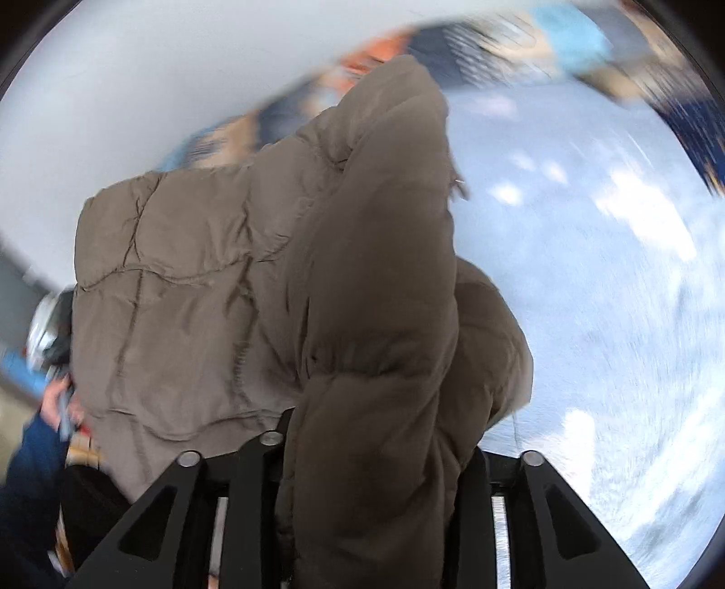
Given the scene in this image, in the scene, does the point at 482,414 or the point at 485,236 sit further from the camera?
the point at 485,236

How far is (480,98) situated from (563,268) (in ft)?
1.279

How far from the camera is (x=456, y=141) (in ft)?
1.025

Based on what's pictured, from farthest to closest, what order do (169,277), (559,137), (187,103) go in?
1. (187,103)
2. (559,137)
3. (169,277)

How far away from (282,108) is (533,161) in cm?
61.7

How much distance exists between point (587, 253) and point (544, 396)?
0.382ft

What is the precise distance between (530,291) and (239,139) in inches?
32.50

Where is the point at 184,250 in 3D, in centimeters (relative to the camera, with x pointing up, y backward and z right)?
(4.8, -18.5, -13.6)

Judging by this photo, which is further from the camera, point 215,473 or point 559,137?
point 559,137

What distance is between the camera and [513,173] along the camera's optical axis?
0.238 meters

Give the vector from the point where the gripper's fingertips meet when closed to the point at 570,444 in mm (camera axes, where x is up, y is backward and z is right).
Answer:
(-54, -2, 144)

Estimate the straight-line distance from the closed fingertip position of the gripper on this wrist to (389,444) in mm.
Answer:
76

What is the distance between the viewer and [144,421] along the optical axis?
0.143m

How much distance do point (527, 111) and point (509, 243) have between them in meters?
0.280

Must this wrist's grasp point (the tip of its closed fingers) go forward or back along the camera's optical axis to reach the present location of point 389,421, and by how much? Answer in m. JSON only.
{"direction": "back", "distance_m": 0.072}

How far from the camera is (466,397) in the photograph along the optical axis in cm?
6.8

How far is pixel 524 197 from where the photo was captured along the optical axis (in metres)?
0.220

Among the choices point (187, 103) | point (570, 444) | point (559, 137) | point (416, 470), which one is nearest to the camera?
point (416, 470)

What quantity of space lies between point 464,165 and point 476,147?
4.2 cm

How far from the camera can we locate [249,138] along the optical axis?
0.632 metres

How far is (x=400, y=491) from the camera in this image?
4.9 cm

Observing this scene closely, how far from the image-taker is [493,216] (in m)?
0.232

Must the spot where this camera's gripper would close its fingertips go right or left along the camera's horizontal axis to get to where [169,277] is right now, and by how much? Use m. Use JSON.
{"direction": "left", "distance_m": 0.150}

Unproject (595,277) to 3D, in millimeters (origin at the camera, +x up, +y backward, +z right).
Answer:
(24, -150, 178)

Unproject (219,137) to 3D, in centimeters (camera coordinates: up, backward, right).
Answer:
(55.6, -68.5, -44.1)

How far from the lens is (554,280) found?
178 millimetres

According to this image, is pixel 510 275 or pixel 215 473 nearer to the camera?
pixel 215 473
